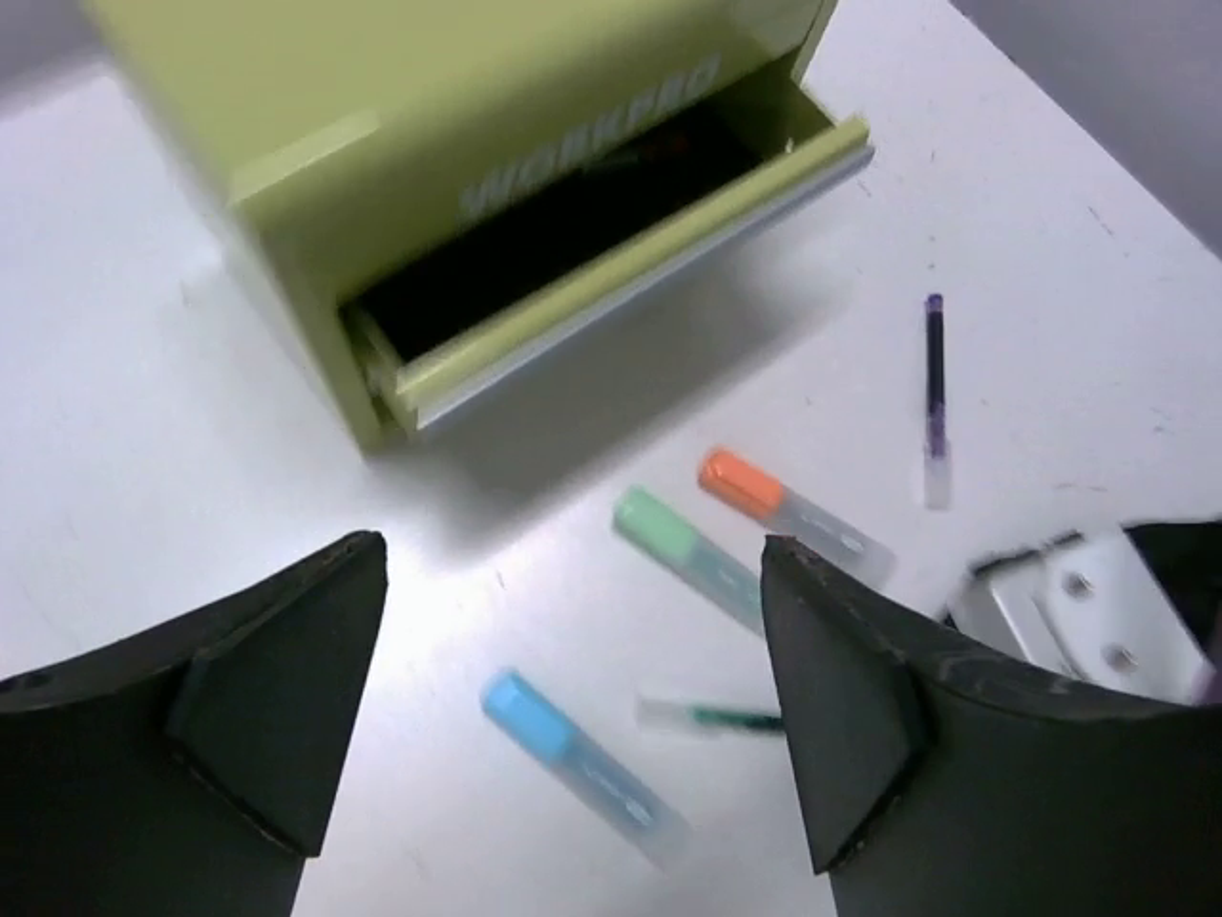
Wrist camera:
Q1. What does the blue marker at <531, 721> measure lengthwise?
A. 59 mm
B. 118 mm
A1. B.

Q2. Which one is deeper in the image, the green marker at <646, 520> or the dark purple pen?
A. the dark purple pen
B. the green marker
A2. A.

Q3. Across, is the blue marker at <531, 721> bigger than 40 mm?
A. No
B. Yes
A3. A.

